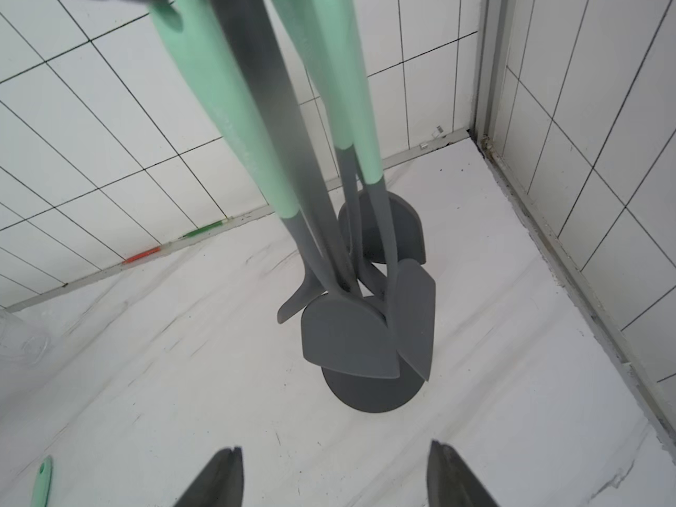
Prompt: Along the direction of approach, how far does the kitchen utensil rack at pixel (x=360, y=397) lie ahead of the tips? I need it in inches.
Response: around 9.9 inches

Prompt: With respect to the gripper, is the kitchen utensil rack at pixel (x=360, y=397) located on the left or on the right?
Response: right

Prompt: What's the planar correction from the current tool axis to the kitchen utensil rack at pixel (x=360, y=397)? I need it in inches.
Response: right by 1.3 inches / down by 9.2 inches

